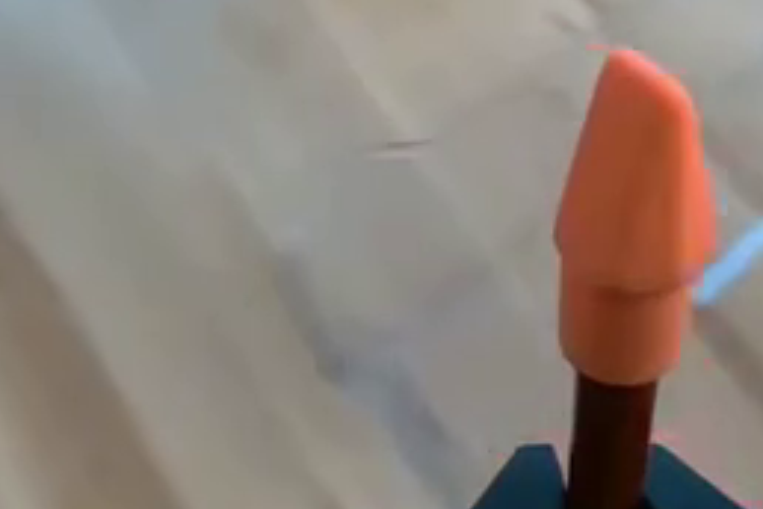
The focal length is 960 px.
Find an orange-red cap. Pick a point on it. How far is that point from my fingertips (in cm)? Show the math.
Where the fingertips would meet: pixel (601, 492), depth ~ 10.9 cm
Orange-red cap: pixel (640, 205), depth ~ 7.9 cm
Ahead = object depth - fingertip depth = 7.9 - 10.9 = -3.0 cm
Right of the fingertips ~ 0.0 cm
Down from the fingertips ~ -2.9 cm
Total distance = sqrt(ahead**2 + right**2 + down**2) = sqrt((-3.0)**2 + 0.0**2 + (-2.9)**2) = 4.2 cm
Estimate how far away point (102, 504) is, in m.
0.332
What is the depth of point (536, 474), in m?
0.097
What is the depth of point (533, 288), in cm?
35.2
